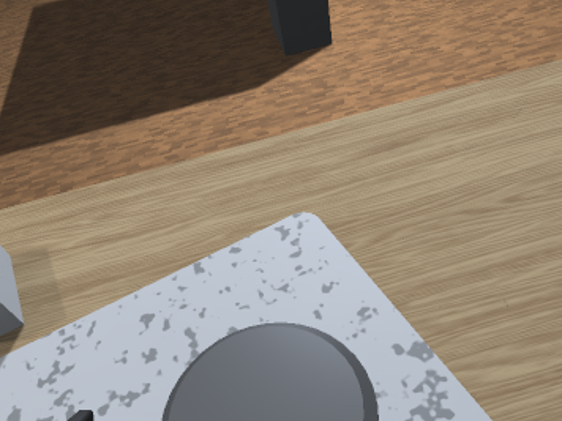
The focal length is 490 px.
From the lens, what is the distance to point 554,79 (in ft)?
1.423

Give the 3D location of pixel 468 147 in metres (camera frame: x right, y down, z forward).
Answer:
(0.149, -0.049, 0.391)

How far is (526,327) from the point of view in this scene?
0.886 ft

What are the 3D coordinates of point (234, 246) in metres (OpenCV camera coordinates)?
(-0.033, 0.027, 0.357)

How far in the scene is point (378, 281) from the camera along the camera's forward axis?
1.026 feet

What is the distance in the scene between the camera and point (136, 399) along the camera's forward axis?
28.2cm

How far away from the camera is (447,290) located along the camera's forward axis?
298mm

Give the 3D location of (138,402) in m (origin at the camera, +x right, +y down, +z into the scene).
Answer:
(-0.084, 0.113, 0.280)

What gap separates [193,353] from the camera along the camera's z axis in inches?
11.72

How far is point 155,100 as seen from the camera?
2247 millimetres

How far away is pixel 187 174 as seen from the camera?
0.430 metres

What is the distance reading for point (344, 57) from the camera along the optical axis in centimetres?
222.3
